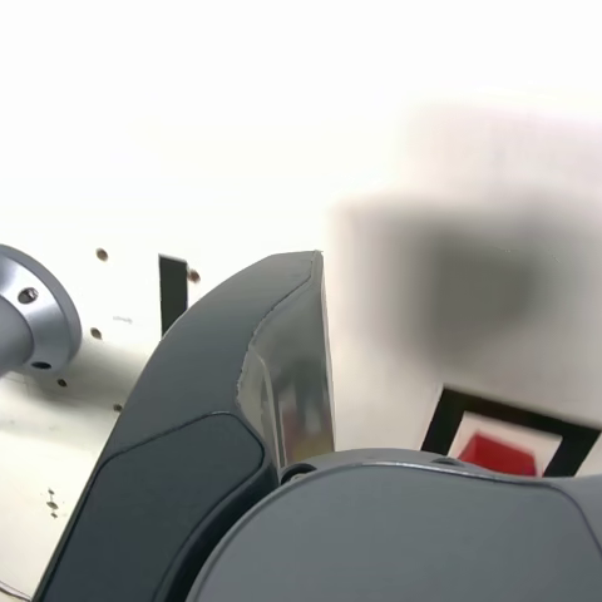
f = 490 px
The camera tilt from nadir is 33 degrees.
